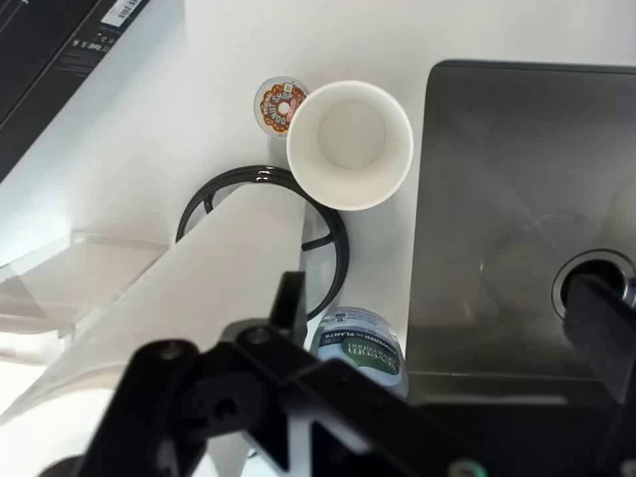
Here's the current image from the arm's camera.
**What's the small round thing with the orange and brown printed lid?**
It's a single-serve coffee pod.

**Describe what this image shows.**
A wrist-camera view looking down at a white counter with a cup, a coffee pod, a paper towel roll and a Seventh Generation bottle beside a metal sink, with black gripper parts in the foreground.

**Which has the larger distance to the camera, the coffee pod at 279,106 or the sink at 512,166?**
sink

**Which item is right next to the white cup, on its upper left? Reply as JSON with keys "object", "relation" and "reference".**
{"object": "coffee pod", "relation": "next to", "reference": "white cup"}

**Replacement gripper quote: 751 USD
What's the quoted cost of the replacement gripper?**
751 USD

